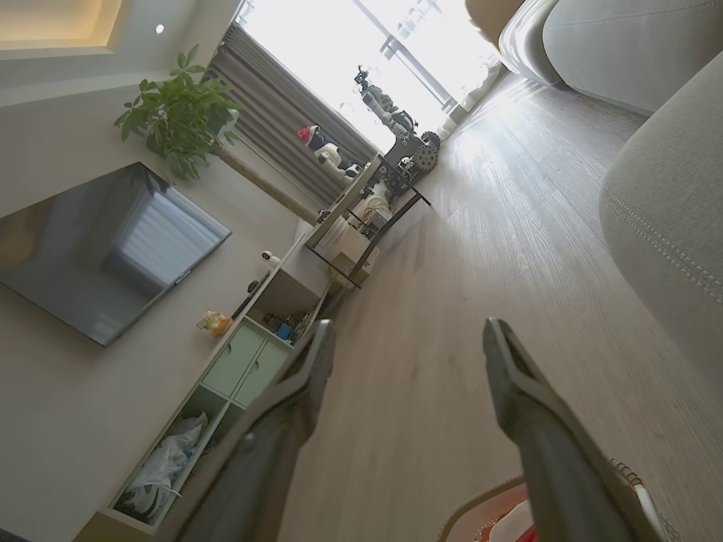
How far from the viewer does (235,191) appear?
3.187 m

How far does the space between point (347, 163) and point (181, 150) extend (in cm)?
135.6

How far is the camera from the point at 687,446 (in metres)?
0.438

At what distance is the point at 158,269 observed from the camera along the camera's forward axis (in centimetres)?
222.7

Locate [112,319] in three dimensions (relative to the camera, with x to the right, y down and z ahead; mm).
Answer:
(-1159, 229, 1885)

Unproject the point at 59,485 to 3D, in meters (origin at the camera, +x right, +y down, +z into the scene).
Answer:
(-1.083, 0.773, 1.431)

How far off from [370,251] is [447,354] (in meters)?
1.507

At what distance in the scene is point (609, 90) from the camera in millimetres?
931

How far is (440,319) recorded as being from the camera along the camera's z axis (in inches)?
50.26

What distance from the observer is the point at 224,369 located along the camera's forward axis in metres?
1.748

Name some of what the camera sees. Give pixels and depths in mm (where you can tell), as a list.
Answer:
- bright window [376, 38]
- leafy green plant [181, 120]: 3173 mm
- dark flat television [90, 253]: 2048 mm

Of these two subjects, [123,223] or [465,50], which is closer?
[123,223]

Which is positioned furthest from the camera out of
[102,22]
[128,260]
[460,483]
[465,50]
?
[465,50]

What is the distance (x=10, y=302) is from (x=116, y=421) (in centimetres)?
68.5

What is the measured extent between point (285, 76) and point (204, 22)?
2.610ft

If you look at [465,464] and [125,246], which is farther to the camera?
[125,246]

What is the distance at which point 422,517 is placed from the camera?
30.43 inches

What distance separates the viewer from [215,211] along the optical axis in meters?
2.891
